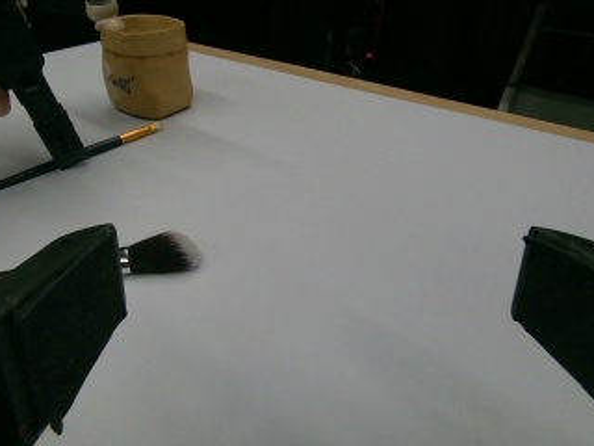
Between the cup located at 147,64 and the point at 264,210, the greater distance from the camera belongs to the cup located at 147,64.
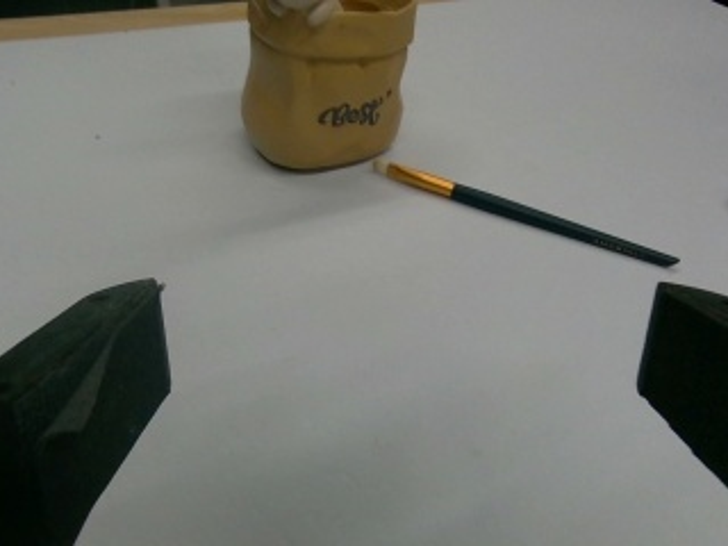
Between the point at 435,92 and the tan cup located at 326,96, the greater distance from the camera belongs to the point at 435,92.
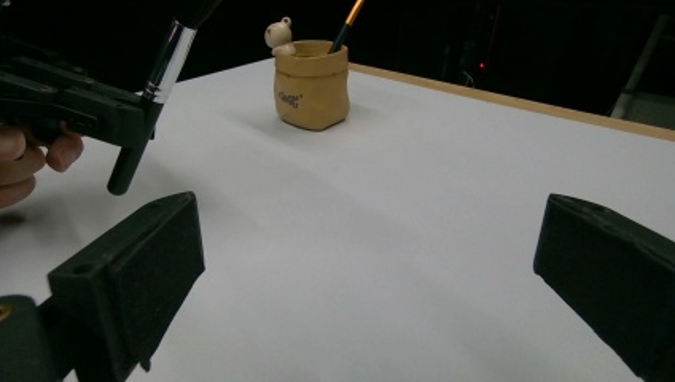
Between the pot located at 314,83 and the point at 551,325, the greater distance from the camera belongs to the pot located at 314,83.
